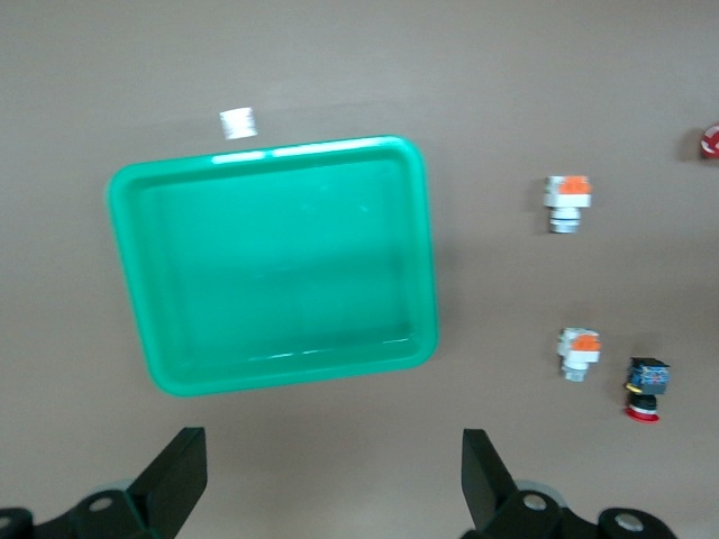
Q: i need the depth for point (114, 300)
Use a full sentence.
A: The distance from the camera to point (114, 300) is 50 cm.
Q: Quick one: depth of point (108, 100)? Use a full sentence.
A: From the viewpoint of this photo, point (108, 100) is 45 cm away.
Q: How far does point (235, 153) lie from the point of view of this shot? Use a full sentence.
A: Point (235, 153) lies at roughly 45 cm from the camera.
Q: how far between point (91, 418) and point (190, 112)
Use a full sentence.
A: The 3D distance between point (91, 418) and point (190, 112) comes to 38 cm.
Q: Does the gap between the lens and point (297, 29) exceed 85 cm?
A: No
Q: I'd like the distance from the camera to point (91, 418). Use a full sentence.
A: The z-distance from the camera to point (91, 418) is 53 cm.
